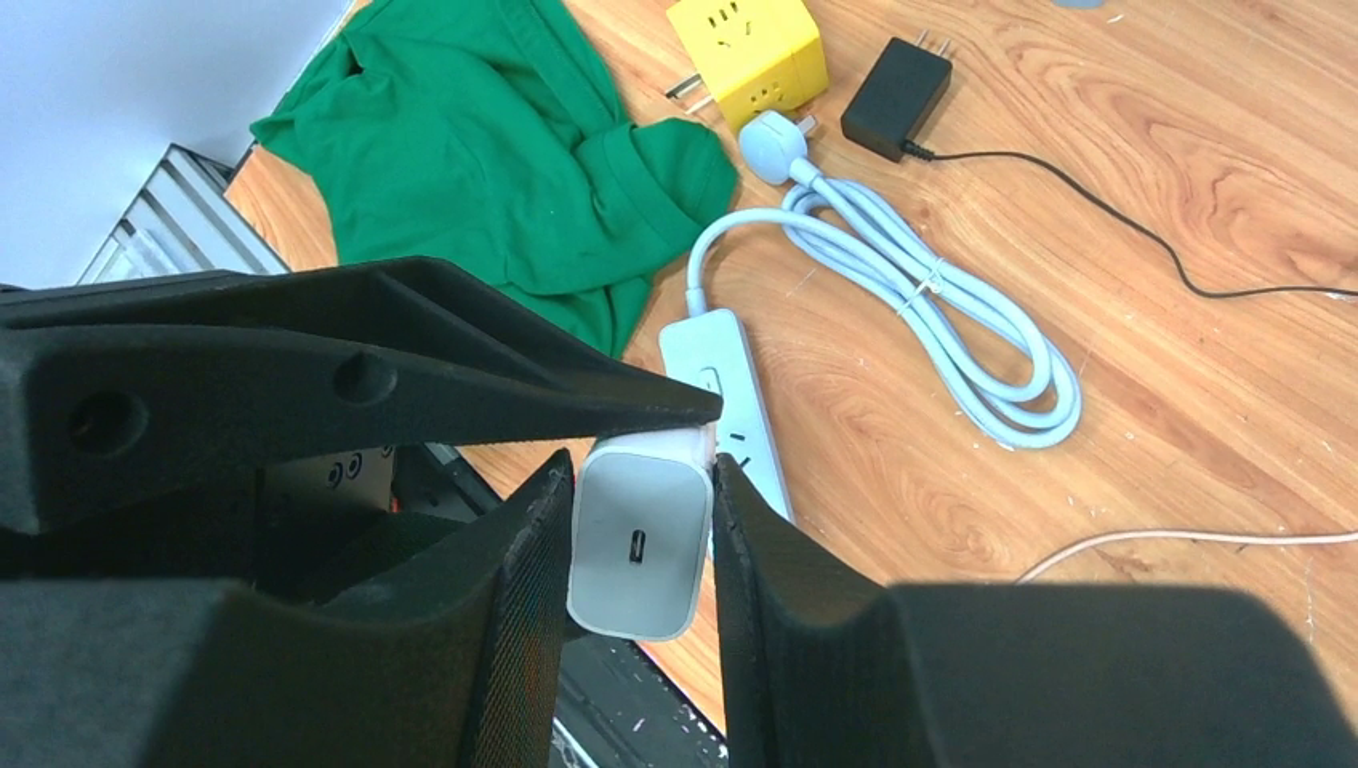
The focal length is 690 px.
Estimate, in the real 3D scene, the distance from the yellow cube adapter at (751,39) to the black adapter at (902,88). Reply in plain English.
Answer:
The distance is about 8.0 centimetres.
Report the depth value at the black adapter at (902,88). Reply in plain English.
Answer:
Maybe 34.3 centimetres.
How wide must the gripper open to fit around the black adapter at (902,88)? Reply in plain English.
Answer:
Around 3.7 centimetres across.
What is the distance between the camera and the yellow cube adapter at (751,39)? Reply in plain English.
Answer:
That's 33.4 centimetres.
